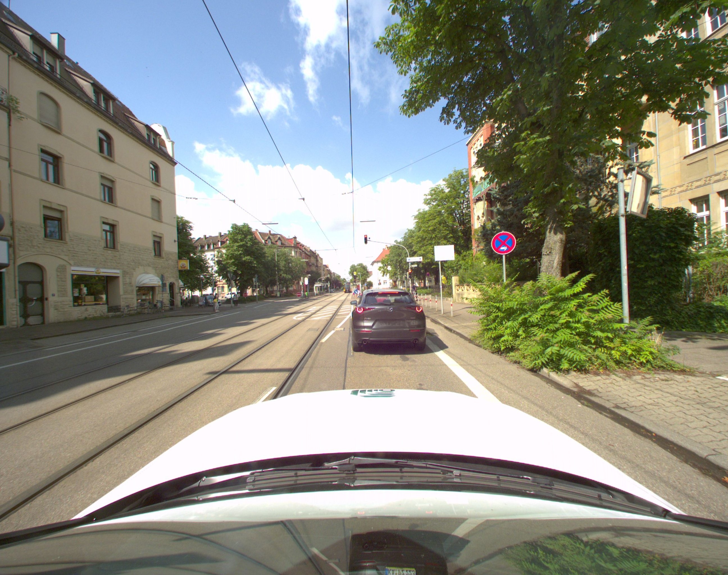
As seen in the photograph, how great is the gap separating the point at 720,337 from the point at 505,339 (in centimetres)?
459

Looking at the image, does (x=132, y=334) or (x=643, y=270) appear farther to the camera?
(x=132, y=334)

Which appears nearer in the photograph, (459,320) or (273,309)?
(459,320)

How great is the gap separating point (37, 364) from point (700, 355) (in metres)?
14.6

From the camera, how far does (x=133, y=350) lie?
8.21 meters

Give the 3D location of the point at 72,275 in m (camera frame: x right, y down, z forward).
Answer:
(-19.36, -0.67, 17.80)

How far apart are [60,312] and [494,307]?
80.3ft

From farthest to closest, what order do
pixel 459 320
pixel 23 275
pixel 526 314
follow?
pixel 23 275 → pixel 459 320 → pixel 526 314

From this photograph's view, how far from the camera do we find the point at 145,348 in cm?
836

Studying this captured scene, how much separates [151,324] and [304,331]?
1314 cm

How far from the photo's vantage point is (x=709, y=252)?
375 inches

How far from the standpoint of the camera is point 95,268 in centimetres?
1940

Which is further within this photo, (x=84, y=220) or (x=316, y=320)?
(x=84, y=220)

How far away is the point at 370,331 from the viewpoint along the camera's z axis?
6.11 m

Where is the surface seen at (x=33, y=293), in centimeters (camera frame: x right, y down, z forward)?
(-2000, 44, 1621)

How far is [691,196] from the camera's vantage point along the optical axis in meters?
11.0

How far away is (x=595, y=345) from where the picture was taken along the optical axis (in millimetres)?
4873

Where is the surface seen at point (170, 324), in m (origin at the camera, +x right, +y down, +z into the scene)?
(-12.11, 2.34, 16.60)

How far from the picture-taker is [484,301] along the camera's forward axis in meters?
7.00

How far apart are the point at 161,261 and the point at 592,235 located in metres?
32.1

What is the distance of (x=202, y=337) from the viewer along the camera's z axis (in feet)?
31.6

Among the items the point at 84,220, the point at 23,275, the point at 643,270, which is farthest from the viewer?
the point at 84,220

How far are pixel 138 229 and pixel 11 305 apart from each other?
10.8m
